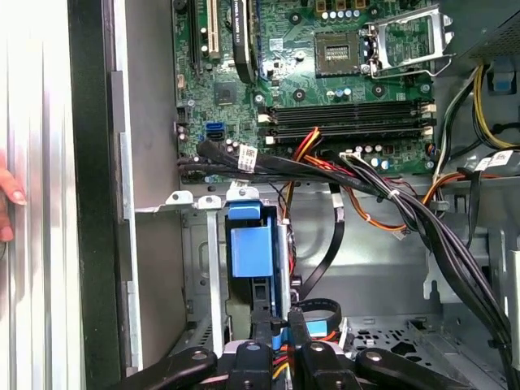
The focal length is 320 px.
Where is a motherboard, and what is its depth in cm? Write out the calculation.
Location: (270, 71)
Edges: (176, 87), (431, 87)
Apparent size = 431 - 176 = 255 px
Real size ≈ 24.1 cm
Distance from the camera = focal length · real size / apparent size = 320 · 24.1 / 255 = 30.2 cm
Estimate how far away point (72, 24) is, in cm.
15.9
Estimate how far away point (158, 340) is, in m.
0.24
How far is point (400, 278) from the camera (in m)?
0.32
